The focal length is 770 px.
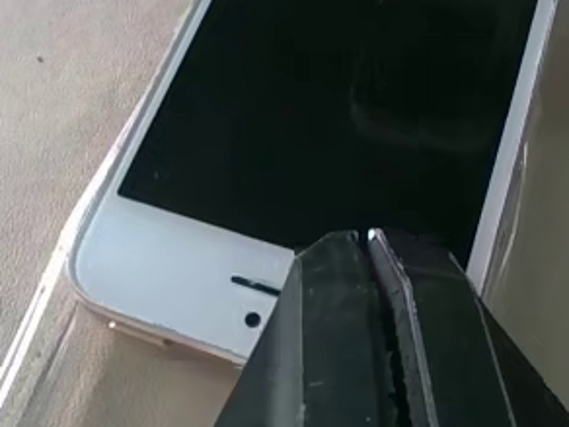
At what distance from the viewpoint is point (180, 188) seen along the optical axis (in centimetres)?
11.6

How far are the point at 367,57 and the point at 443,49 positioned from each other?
0.012 metres

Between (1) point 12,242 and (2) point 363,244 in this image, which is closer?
(2) point 363,244

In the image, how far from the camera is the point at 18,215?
13.2 cm

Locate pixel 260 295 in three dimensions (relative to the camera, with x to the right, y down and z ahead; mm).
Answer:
(-3, 11, 106)

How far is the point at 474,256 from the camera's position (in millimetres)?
108

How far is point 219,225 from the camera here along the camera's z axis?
113 mm

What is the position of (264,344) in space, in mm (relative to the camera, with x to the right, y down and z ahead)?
(-2, 12, 71)

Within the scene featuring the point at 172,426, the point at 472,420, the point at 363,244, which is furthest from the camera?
the point at 172,426

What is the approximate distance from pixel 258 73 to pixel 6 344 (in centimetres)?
5.8

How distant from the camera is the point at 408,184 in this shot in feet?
0.379

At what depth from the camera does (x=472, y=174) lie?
11.5 centimetres

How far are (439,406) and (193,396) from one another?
63 mm

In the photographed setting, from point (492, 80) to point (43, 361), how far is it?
8.3cm

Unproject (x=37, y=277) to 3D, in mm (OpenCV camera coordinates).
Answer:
(-40, 10, 125)

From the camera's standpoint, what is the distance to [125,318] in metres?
0.106

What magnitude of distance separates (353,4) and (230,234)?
44 millimetres

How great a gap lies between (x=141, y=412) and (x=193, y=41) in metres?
0.059

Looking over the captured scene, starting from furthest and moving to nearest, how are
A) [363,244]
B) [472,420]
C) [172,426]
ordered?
[172,426], [363,244], [472,420]

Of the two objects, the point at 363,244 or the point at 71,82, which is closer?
the point at 363,244

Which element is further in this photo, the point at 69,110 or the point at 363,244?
the point at 69,110

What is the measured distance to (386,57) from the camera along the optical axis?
0.404ft

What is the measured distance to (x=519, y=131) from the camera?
0.118 metres
